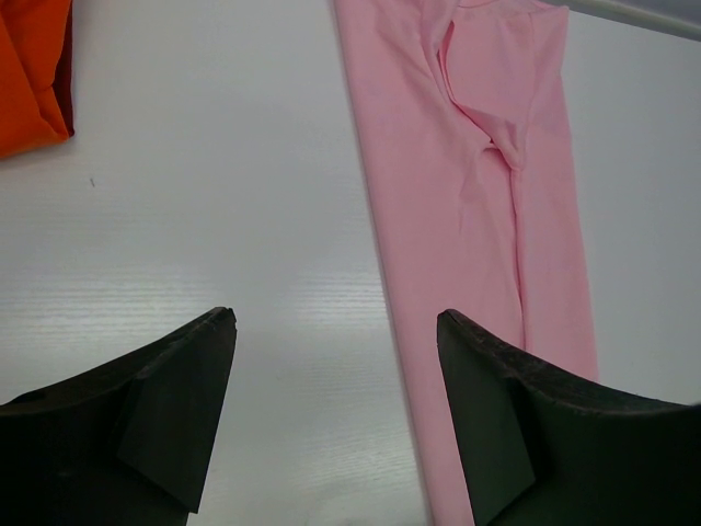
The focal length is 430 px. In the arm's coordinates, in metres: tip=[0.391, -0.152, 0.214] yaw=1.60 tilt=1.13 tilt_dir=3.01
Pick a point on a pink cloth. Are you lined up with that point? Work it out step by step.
Pink cloth: pixel (456, 82)
Where the gripper would land if lowered straight down: (262, 341)
Gap right in the image ≈ 0.178 m
Gap up in the image ≈ 0.256 m
Image right, in the arm's axes = (cos(yaw), sin(yaw)) = (cos(1.60), sin(1.60)) = (-0.029, 1.000)
Image up, in the arm's axes = (-sin(yaw), cos(yaw)) = (-1.000, -0.029)
Move = gap right × image right + gap up × image up = 0.178 × (-0.029, 1.000) + 0.256 × (-1.000, -0.029) = (-0.261, 0.171) m
Goal = tip + move = (0.391, -0.152) + (-0.261, 0.171) = (0.130, 0.019) m
Distance to move = √((-0.261)² + 0.171²) = 0.312 m
Lined up (within 0.02 m)? 0.312 ≥ 0.02, so no
